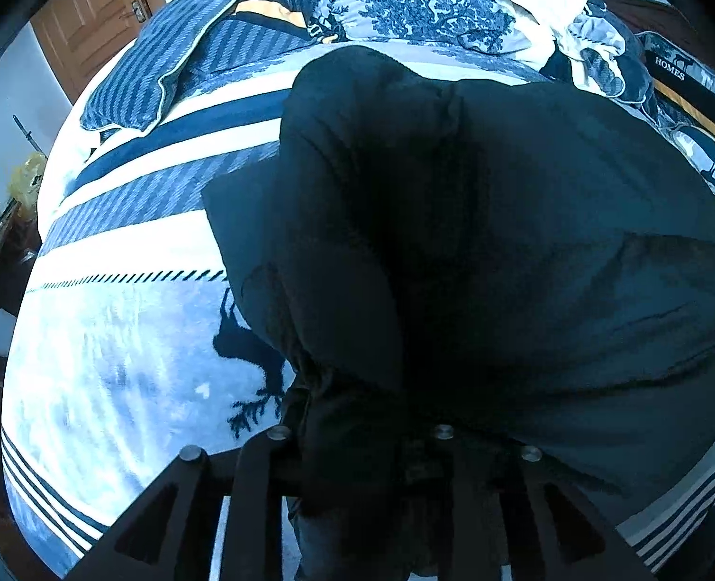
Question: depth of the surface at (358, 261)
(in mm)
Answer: 109 millimeters.

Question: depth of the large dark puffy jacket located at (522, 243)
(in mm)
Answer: 124 millimeters.

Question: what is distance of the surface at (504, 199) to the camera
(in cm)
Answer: 12.5 centimeters.

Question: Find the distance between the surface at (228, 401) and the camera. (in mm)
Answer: 160 millimeters.

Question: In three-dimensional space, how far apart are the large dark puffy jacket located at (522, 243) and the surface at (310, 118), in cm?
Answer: 11.7 centimeters.

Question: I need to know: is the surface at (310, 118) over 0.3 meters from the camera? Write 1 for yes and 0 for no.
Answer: 0

